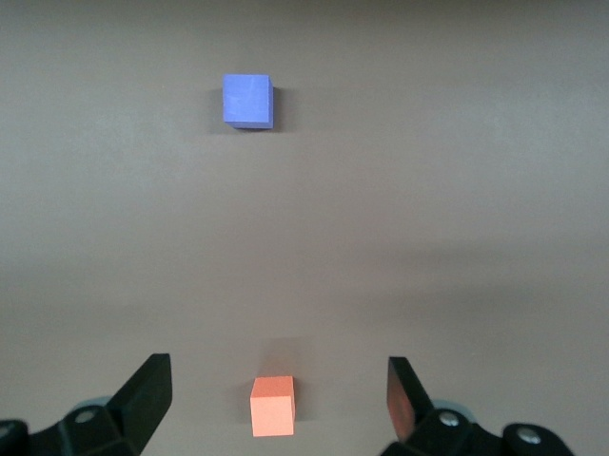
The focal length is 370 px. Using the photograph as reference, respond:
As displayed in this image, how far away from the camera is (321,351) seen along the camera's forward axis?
587 millimetres

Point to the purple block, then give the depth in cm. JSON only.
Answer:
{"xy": [248, 101], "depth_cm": 47.5}

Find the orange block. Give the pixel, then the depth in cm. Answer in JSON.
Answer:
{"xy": [273, 406], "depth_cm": 54.1}

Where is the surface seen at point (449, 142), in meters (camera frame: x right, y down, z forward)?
(0.211, -0.128, 0.543)

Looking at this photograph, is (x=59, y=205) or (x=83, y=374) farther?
(x=83, y=374)

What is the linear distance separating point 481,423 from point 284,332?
0.36 metres

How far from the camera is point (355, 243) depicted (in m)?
0.56

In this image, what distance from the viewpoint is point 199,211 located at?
0.56 meters

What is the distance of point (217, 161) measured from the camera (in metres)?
0.55

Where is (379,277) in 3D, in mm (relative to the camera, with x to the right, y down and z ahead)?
(112, 75, 571)

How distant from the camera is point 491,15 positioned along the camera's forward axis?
52.0cm

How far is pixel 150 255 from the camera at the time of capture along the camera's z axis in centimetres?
56.4

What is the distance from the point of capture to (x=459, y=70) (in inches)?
20.85

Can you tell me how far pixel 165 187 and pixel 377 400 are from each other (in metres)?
0.48

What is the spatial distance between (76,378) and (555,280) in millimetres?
780

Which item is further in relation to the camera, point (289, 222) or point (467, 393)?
point (467, 393)

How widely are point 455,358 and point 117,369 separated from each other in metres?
0.55

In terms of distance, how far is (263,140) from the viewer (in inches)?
21.33
